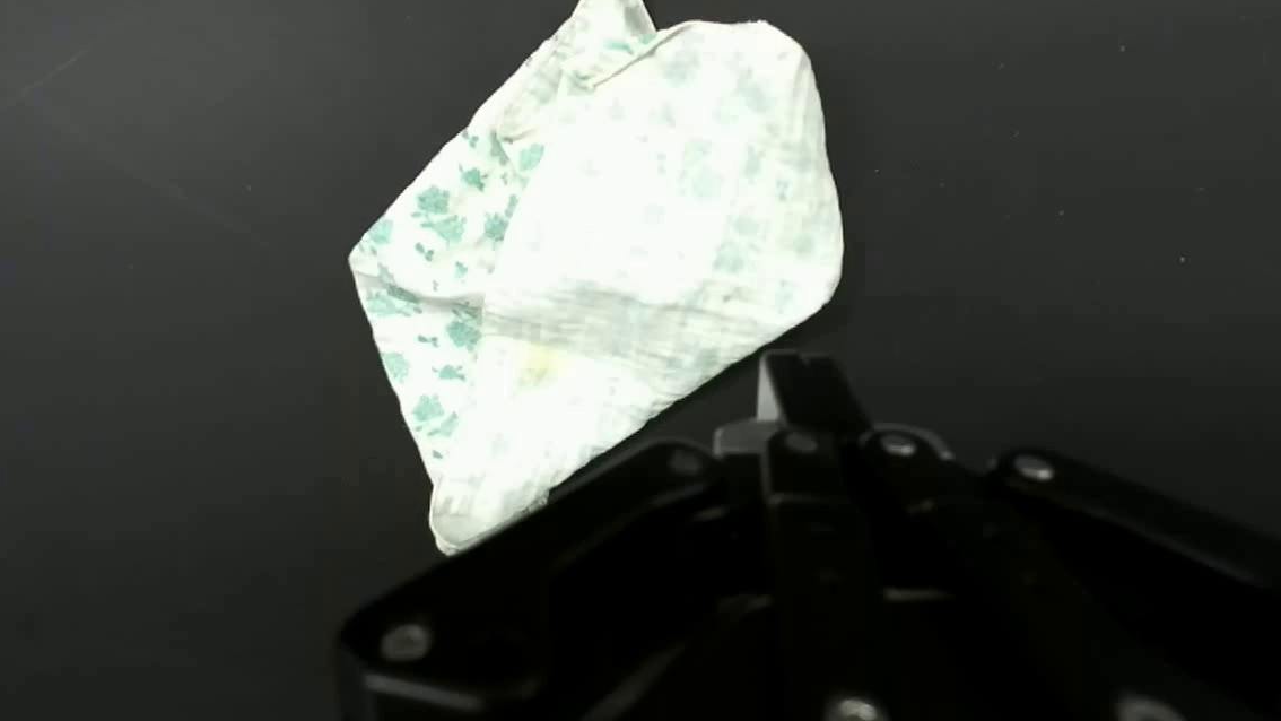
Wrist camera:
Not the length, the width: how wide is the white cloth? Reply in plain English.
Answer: The true width of the white cloth is 155 millimetres.
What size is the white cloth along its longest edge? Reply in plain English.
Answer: The real-world length of the white cloth comes to approximately 228 millimetres.
